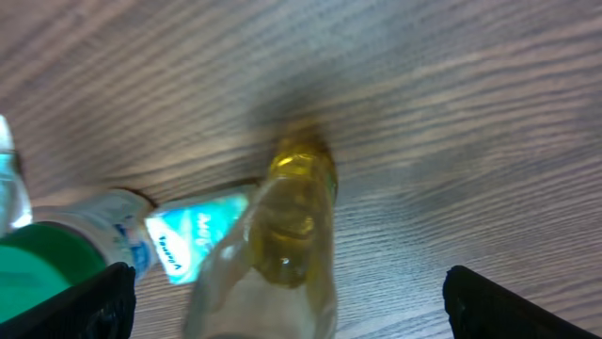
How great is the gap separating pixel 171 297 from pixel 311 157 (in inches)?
6.44

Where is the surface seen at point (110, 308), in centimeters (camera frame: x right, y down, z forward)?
(-5.1, 3.8, 8.2)

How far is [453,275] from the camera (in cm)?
9.1

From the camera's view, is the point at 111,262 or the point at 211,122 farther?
the point at 211,122

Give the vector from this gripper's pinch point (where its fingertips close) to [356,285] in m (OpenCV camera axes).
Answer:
(0.042, 0.050, 0.126)

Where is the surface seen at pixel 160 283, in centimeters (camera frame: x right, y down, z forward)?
(-11.0, 9.2, 24.1)

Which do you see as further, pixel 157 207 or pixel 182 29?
pixel 157 207

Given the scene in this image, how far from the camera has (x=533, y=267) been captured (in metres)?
0.201

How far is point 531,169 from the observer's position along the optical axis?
0.185 meters

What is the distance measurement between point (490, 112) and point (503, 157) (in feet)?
0.098

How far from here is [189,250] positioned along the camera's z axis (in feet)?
0.644

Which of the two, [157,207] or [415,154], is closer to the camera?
[415,154]

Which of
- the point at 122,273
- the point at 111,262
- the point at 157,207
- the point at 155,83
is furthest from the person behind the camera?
the point at 157,207

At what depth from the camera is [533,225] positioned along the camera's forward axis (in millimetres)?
194

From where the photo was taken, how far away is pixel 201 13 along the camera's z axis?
184 mm

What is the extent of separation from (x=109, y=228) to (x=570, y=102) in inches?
10.92

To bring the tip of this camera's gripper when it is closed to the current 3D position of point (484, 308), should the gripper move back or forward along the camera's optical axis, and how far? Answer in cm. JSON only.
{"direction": "back", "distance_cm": 1.9}

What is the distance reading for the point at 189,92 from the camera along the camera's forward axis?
197 mm

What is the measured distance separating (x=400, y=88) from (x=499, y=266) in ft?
0.453

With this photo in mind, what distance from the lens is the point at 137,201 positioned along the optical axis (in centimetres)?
21.1

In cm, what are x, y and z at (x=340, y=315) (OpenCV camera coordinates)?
(3.2, 11.1, 22.9)

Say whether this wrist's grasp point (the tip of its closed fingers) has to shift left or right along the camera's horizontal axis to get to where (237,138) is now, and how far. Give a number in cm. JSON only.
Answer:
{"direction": "left", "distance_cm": 4.0}

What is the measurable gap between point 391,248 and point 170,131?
17.1 centimetres

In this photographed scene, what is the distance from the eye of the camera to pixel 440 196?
196 millimetres

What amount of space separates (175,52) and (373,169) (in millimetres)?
146

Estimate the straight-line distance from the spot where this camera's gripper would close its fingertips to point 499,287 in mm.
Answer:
55

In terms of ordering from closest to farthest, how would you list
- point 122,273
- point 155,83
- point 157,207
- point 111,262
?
point 122,273 → point 111,262 → point 155,83 → point 157,207
